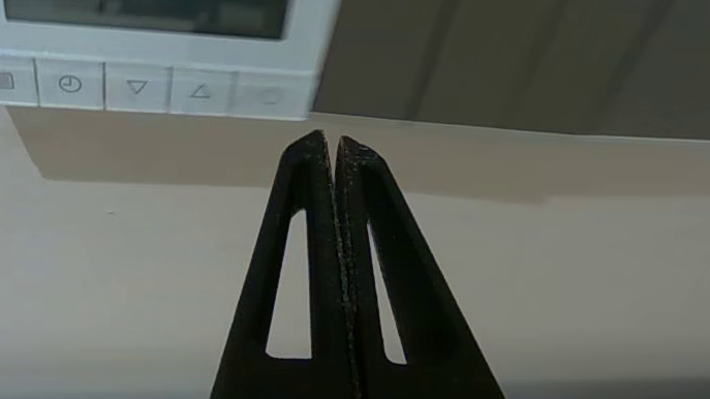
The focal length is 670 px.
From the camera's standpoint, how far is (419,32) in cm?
16.8

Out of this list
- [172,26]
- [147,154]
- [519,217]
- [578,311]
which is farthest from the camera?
[578,311]

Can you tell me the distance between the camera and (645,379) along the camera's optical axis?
363 millimetres

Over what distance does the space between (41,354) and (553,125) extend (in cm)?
21.0

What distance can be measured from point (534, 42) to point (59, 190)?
143 millimetres

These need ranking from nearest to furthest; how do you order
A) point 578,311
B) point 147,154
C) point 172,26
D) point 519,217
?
point 172,26 → point 147,154 → point 519,217 → point 578,311

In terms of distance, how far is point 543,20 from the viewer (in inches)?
6.78

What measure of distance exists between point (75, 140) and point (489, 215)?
141 millimetres

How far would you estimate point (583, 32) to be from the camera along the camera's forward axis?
0.177 metres

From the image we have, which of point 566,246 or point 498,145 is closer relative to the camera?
point 498,145

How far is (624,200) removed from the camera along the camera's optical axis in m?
0.249

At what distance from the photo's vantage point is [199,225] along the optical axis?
0.725 feet

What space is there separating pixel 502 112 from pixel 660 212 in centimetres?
10.1

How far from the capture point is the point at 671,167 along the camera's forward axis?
0.792ft

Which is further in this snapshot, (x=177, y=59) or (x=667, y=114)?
(x=667, y=114)

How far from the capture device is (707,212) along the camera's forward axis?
265 mm

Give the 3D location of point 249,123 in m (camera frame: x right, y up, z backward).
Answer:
(-0.031, 0.022, -0.192)

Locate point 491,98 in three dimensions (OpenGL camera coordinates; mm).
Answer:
(37, 28, -188)

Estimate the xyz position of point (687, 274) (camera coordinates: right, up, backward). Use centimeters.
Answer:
(13.6, -3.1, -29.6)

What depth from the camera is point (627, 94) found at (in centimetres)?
19.6

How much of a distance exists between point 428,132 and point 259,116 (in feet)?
0.192

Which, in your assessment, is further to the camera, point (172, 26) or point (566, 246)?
point (566, 246)

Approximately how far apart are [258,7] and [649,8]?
0.099m
